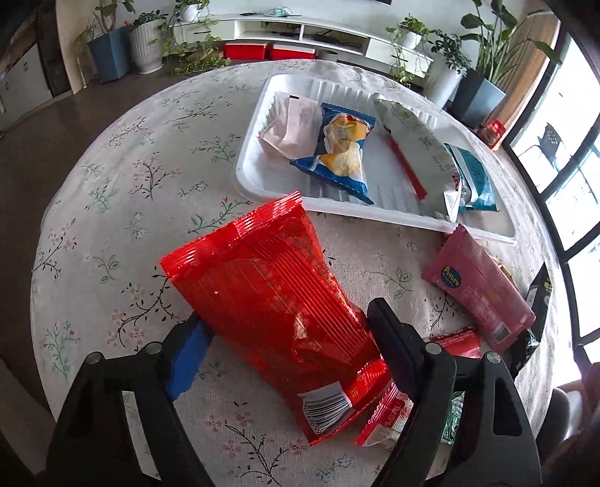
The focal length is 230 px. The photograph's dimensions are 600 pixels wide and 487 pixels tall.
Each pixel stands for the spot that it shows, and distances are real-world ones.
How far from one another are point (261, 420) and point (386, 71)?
230.4cm

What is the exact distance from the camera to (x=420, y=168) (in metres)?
0.19

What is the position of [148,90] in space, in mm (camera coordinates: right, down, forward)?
(-989, -1029, 1113)

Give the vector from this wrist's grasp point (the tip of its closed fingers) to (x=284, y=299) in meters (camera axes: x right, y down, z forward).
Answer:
(-0.003, -0.011, -0.040)

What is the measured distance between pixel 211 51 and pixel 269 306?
185.9 cm

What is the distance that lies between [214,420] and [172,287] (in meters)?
0.08

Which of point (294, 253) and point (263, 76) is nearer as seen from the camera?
point (294, 253)

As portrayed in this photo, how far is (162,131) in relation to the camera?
0.649ft

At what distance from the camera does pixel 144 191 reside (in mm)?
158

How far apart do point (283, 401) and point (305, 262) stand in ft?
0.26

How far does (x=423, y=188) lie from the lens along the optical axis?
0.606 feet

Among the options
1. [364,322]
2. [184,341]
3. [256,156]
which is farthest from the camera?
[256,156]

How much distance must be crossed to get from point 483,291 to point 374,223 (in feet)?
0.33

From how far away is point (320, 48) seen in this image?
53.06 inches

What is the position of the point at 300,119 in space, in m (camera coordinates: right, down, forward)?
(0.008, -0.112, 0.195)

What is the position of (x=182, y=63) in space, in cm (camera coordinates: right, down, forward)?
(-85.2, -137.8, 125.7)

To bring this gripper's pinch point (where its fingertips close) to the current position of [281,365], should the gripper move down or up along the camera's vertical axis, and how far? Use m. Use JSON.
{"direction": "down", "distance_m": 0.019}

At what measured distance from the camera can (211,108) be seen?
22.8cm

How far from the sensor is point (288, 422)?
9.8 centimetres

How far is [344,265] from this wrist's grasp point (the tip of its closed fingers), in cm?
4.2

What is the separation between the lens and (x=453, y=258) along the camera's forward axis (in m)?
0.14

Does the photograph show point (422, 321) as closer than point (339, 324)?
No

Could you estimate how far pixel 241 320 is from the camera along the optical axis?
0.09 meters

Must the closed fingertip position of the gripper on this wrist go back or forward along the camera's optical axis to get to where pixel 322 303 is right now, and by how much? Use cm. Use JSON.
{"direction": "back", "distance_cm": 3.8}

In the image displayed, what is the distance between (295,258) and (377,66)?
7.349 feet

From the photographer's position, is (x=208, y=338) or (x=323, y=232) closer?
(x=208, y=338)

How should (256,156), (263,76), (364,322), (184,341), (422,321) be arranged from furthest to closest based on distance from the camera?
1. (263,76)
2. (256,156)
3. (422,321)
4. (364,322)
5. (184,341)
